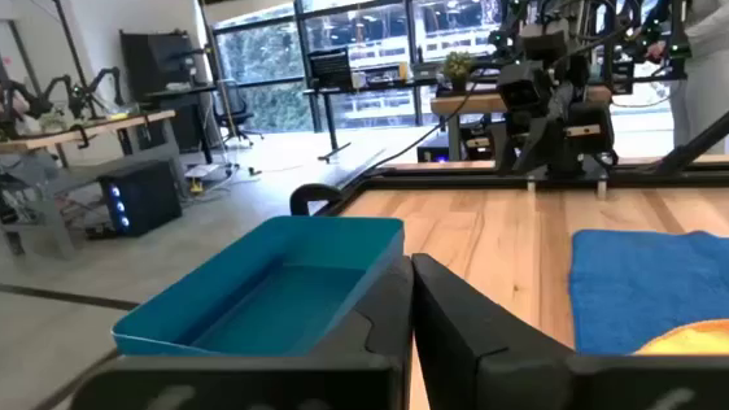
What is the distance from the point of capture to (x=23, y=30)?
3515 millimetres

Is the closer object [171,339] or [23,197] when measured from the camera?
[171,339]

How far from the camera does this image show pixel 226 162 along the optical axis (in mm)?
4089

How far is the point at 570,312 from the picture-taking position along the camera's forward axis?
39.0cm

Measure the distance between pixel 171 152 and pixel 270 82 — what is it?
156.3 cm

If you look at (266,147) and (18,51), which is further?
(266,147)

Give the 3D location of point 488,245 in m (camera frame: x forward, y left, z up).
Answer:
(0.535, -0.158, -0.052)

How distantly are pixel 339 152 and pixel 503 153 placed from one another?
140.59 inches

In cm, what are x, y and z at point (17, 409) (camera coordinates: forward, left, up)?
(146.3, 120.1, -70.7)

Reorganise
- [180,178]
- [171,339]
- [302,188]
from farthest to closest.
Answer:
[180,178] > [302,188] > [171,339]

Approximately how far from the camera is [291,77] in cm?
440.0

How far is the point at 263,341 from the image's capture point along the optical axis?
408 millimetres

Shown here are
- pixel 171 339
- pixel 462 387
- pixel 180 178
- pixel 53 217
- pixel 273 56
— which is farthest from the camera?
pixel 273 56

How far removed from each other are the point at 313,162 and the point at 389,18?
5.063 ft

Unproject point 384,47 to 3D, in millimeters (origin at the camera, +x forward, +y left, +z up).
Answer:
(4026, -194, 1521)

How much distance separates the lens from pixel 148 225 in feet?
9.893

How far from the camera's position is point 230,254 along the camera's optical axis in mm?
473

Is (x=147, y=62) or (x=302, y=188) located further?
(x=147, y=62)

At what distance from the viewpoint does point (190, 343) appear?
1.352 ft

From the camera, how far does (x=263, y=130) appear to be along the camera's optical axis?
4.673 m

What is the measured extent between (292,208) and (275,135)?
4.098 metres

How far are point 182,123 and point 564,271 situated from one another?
13.153 feet

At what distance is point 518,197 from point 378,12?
12.298 ft
